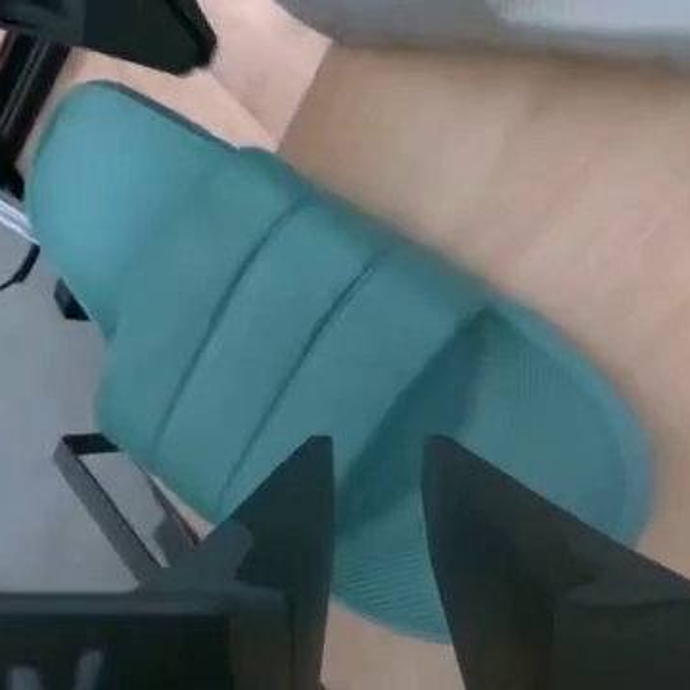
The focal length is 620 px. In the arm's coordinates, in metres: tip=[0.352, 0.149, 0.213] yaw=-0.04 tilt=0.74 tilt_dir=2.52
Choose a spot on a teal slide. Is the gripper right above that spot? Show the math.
Teal slide: pixel (296, 328)
Where the gripper would land: (488, 431)
Error right in the image ~ -0.031 m
Error up in the image ~ 0.023 m
Image right, in the arm's axes = (cos(yaw), sin(yaw)) = (cos(-0.04), sin(-0.04)) = (0.999, -0.040)
Image up, in the arm's axes = (-sin(yaw), cos(yaw)) = (0.040, 0.999)
Move = error right * image right + error up * image up = -0.031 * (0.999, -0.040) + 0.023 * (0.040, 0.999) = (-0.030, 0.024) m
Goal = tip + move = (0.352, 0.149) + (-0.030, 0.024) = (0.322, 0.173) m
Distance to move = sqrt((-0.030)**2 + 0.024**2) = 0.038 m
Lined up (within 0.02 m)? 0.038 >= 0.02, so no
